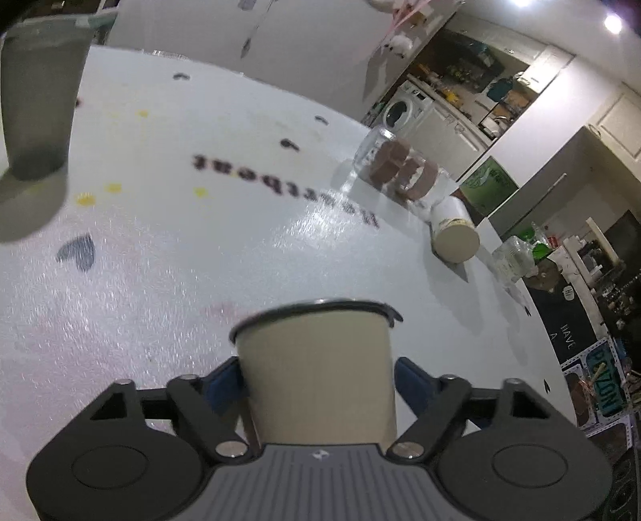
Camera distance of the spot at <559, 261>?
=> 1.273 metres.
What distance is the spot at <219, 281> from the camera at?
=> 0.190 metres.
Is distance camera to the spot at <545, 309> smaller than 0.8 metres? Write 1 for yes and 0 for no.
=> 0
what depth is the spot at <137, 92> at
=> 0.260 metres.
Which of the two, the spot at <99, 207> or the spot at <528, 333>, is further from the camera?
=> The spot at <528, 333>.
